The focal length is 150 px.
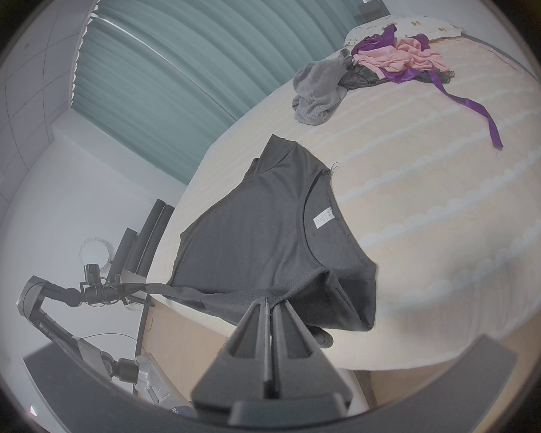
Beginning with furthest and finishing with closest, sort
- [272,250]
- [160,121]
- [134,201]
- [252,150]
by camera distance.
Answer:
[134,201]
[160,121]
[252,150]
[272,250]

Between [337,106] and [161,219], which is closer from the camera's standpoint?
[337,106]

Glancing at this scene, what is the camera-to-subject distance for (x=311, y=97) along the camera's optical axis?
31.5 centimetres

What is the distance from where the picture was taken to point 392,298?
0.12 metres

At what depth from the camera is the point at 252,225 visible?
31.7 cm

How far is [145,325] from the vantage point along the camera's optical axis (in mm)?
1589

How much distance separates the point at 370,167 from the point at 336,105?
259 millimetres

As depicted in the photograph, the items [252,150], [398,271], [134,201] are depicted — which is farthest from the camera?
[134,201]

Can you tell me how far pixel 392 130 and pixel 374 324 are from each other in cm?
29.2

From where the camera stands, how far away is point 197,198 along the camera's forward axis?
75.9cm

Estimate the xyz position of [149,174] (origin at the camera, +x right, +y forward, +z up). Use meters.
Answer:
(-1.885, 1.981, 0.669)

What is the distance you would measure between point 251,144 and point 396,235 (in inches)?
24.28

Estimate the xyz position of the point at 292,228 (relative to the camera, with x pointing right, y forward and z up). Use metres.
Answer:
(0.036, 0.247, -0.019)

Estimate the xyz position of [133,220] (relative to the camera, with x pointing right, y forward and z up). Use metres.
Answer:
(-2.021, 1.797, -0.050)

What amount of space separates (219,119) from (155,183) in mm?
1434

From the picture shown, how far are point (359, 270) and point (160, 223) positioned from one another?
98.83 inches

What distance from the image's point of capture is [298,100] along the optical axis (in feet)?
1.50

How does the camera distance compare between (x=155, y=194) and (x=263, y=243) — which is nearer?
(x=263, y=243)

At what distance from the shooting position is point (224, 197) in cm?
48.2

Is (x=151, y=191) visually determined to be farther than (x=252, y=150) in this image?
Yes

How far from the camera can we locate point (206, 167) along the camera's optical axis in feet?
3.42

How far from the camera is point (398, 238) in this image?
0.468ft

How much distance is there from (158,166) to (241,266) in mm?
2777
